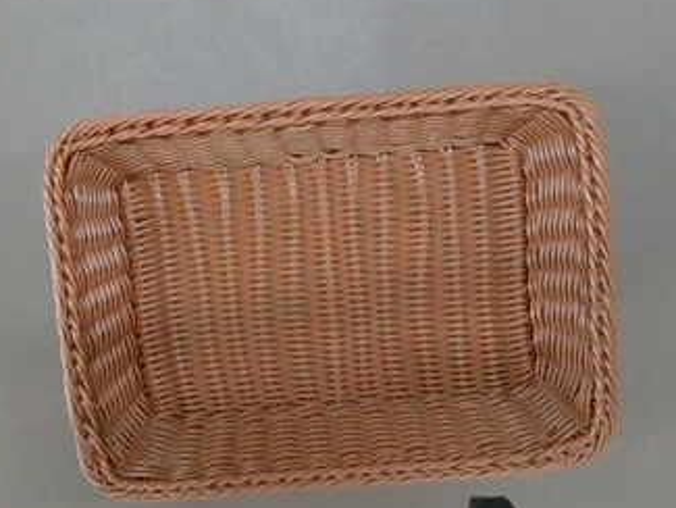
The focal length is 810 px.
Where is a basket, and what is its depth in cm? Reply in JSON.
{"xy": [315, 290], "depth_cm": 55.9}
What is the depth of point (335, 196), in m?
0.553
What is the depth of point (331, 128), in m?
0.512
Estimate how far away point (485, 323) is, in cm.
56.0
